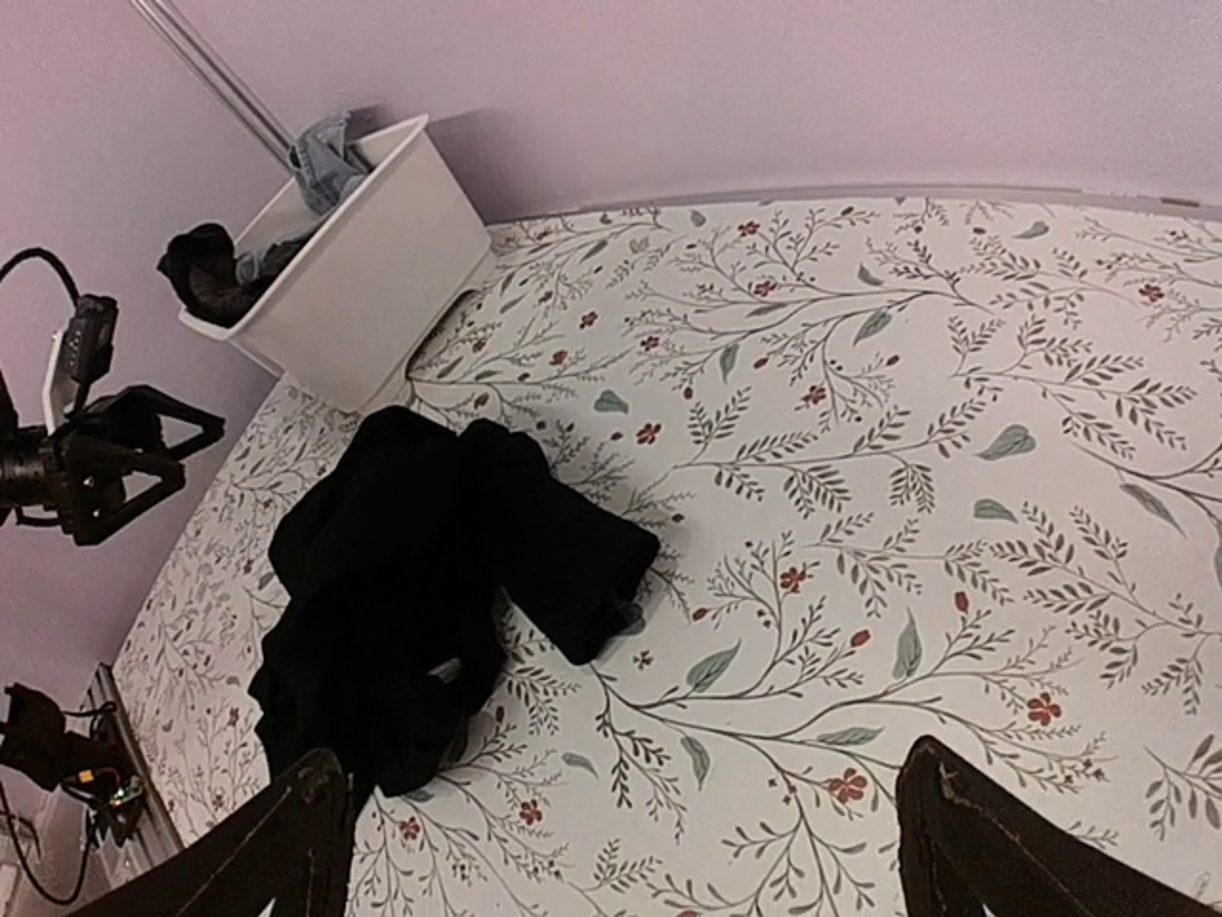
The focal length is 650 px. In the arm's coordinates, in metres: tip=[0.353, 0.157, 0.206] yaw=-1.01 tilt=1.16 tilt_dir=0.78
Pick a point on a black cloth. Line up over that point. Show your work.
Black cloth: pixel (396, 554)
Going straight down, the gripper lands at: (839, 836)
Error right in the image ≈ -0.202 m
Error up in the image ≈ 0.158 m
Image right, in the arm's axes = (cos(yaw), sin(yaw)) = (cos(-1.01), sin(-1.01)) = (0.532, -0.847)
Image up, in the arm's axes = (-sin(yaw), cos(yaw)) = (0.847, 0.532)
Move = error right × image right + error up × image up = -0.202 × (0.532, -0.847) + 0.158 × (0.847, 0.532) = (0.026, 0.255) m
Target = tip + move = (0.353, 0.157) + (0.026, 0.255) = (0.379, 0.412) m
Distance to move = √(0.026² + 0.255²) = 0.256 m
Lined up before moving (within 0.02 m)? 0.256 ≥ 0.02, so no
